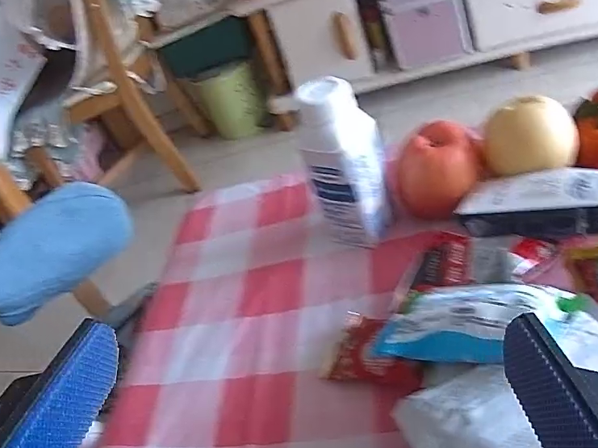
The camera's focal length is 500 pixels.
Q1. Moving rightward in the image from the blue-white packet at 457,321, is the gripper heading away from or toward the upright white bottle at 343,159?
A1. away from

Q2. To slide the blue-white packet at 457,321 toward the centre of the photo, which side of it should I push, left or right?
A2. right

Q3. If someone said the dark packet at 553,201 is to the right of the apple in this photo, would they be wrong?
A3. no

Q4. If the dark packet at 553,201 were turned to face the upright white bottle at 343,159, would it be facing to the left or right in the photo?
A4. left

